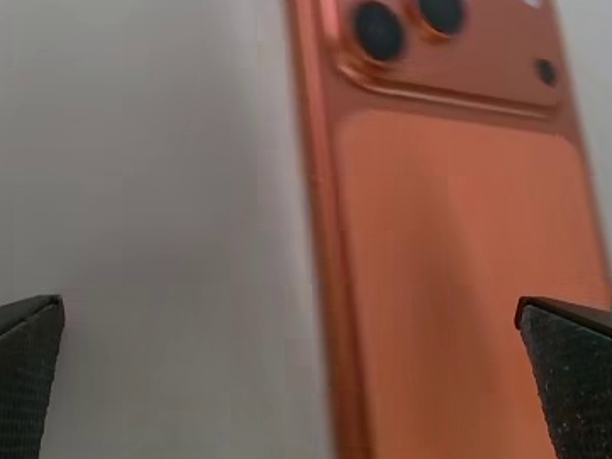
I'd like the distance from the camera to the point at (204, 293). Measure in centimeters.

11.8

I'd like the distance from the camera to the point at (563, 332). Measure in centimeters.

9.3

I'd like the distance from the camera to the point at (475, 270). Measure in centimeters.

14.0

